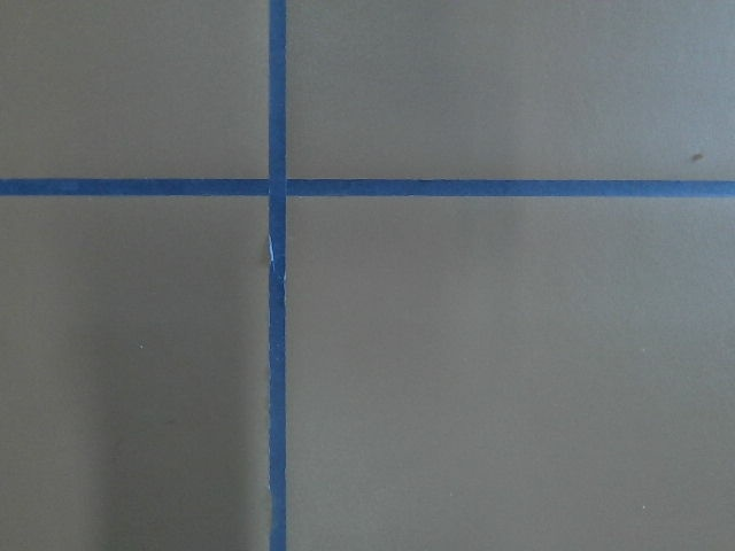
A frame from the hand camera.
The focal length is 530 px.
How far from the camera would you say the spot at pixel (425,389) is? 322 millimeters
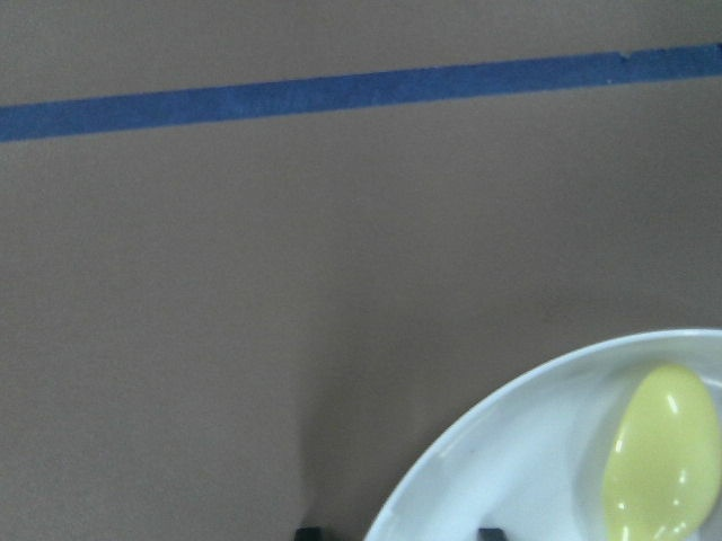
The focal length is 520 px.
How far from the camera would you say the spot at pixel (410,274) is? 153 millimeters
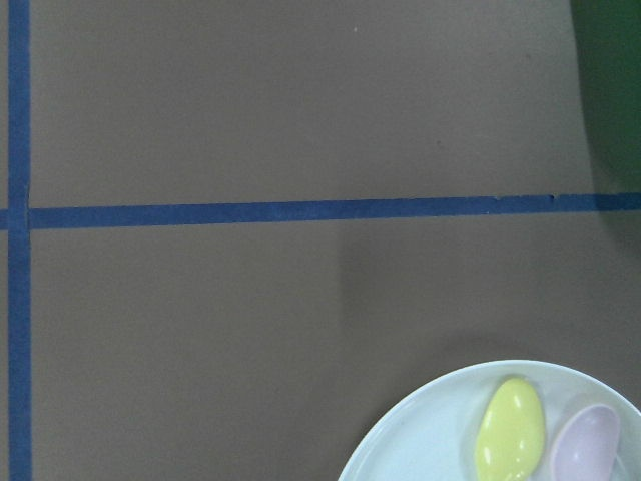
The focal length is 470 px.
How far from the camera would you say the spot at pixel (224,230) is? 227 millimeters
